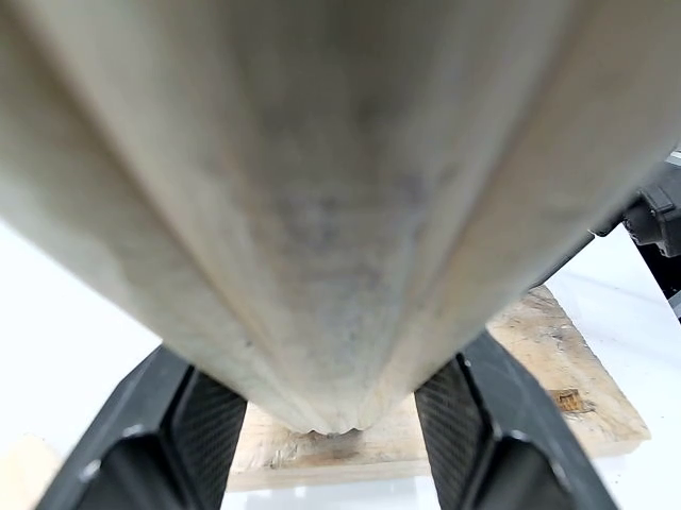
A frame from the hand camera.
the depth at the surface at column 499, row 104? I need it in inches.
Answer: The depth is 1.3 inches.
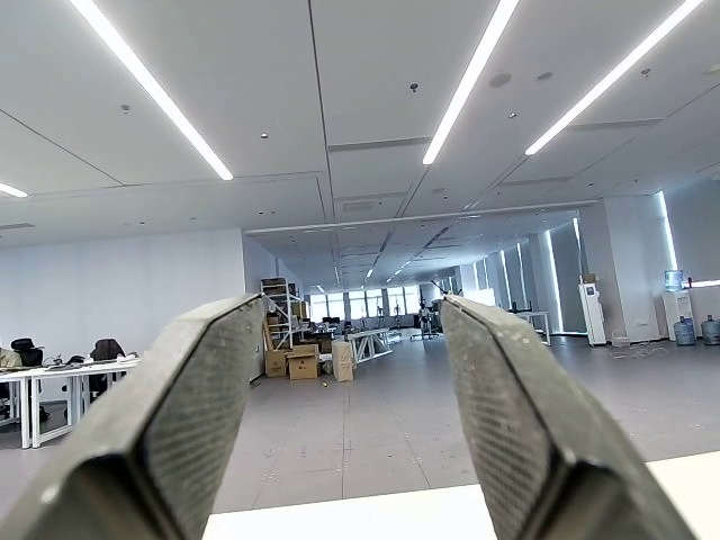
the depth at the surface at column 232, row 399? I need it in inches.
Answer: The depth is 3.0 inches.
